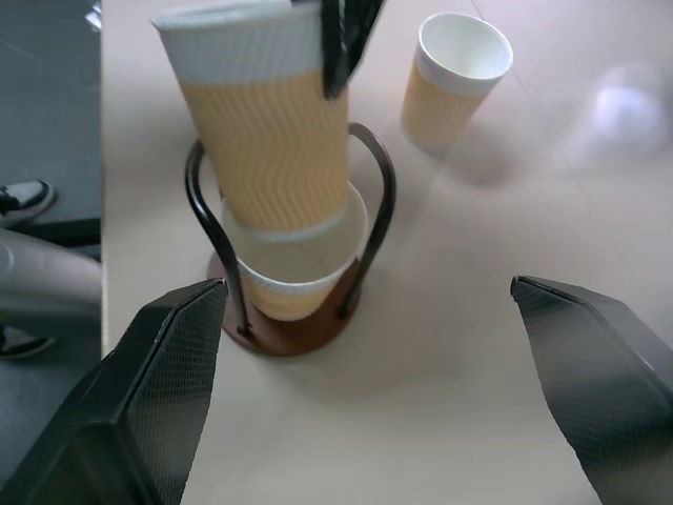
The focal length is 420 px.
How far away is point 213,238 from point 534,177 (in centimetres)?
30.7

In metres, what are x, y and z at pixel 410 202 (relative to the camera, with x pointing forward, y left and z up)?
(0.336, -0.064, 0.040)

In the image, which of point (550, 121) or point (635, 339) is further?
point (550, 121)

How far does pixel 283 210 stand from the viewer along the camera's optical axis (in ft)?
0.549

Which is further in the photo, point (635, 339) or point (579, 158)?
point (579, 158)

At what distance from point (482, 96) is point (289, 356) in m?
0.236

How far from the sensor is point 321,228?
7.29 inches

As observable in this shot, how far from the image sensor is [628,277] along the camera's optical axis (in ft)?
1.084

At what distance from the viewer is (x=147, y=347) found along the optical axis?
0.219 feet

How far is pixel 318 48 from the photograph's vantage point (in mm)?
117

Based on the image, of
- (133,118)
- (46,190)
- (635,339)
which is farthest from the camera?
(46,190)

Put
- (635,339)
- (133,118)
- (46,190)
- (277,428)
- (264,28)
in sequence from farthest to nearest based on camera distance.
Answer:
1. (46,190)
2. (133,118)
3. (277,428)
4. (264,28)
5. (635,339)

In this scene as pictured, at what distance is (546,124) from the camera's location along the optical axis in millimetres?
395

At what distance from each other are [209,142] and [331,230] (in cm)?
7.2

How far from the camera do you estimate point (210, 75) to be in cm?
11.9

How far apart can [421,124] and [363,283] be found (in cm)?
15.1

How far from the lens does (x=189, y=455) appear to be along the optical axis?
2.95 inches

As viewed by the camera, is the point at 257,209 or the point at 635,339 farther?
the point at 257,209

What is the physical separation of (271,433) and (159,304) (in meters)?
0.194

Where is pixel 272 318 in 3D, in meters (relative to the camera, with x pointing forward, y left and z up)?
(0.268, 0.038, -0.042)

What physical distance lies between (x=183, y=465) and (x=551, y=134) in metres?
0.424

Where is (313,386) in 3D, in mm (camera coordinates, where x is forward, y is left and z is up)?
(262, 11, -85)

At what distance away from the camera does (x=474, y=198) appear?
347mm
